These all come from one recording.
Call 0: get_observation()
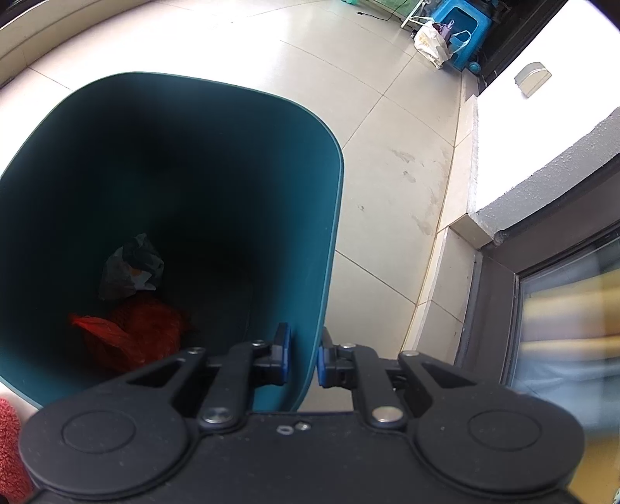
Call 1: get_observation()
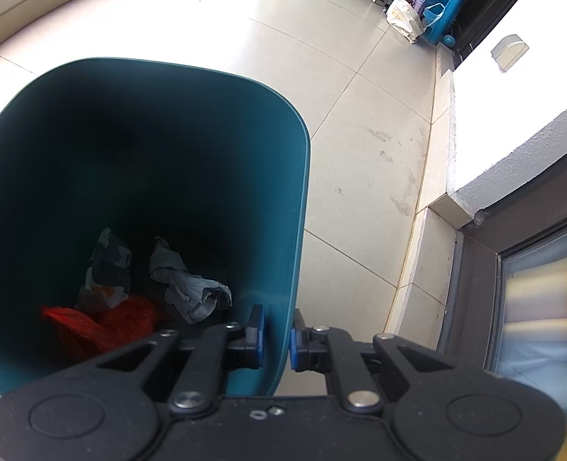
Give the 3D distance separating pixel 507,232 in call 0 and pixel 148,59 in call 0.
35.6 inches

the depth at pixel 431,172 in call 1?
22.8 inches

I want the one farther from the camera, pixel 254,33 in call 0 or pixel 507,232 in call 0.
pixel 254,33 in call 0

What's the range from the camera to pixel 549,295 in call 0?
11.9 inches

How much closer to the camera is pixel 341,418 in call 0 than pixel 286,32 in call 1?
26.6 inches

